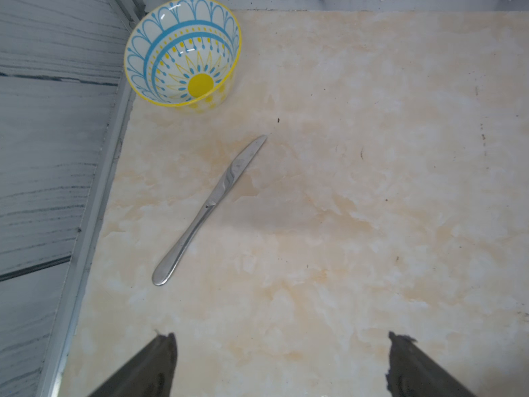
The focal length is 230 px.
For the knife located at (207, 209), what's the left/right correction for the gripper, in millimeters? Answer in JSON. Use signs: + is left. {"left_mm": 68}
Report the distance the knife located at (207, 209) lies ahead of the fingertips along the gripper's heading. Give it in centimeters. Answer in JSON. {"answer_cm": 15.1}
